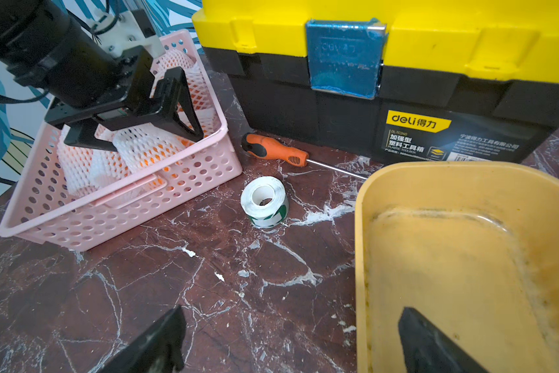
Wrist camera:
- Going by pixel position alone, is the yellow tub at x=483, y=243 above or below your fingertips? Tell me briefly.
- The yellow tub at x=483, y=243 appears above the fingertips in the picture.
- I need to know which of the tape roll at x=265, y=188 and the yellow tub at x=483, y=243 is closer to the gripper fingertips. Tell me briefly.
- the tape roll
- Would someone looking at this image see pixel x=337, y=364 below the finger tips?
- Yes.
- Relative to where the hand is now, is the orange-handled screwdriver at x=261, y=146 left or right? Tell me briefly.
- Easy: left.
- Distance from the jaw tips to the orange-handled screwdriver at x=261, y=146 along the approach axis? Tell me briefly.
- 23.7 centimeters more.
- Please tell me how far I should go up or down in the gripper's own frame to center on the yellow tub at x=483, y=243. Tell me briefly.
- Shift 4.7 centimeters down.
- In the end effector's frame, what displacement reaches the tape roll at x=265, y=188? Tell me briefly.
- It's 3.1 centimeters left, 2.7 centimeters down and 17.8 centimeters forward.
